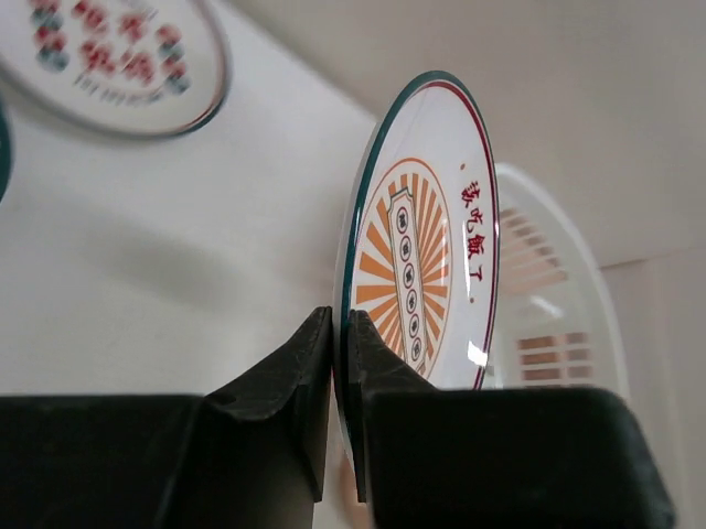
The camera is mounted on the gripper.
The distance between the camera and point (194, 371) comes out to 347mm.
In this photo, of point (429, 185) and point (579, 40), the one closer to the camera is point (429, 185).
Point (436, 118) is at a depth of 201mm.
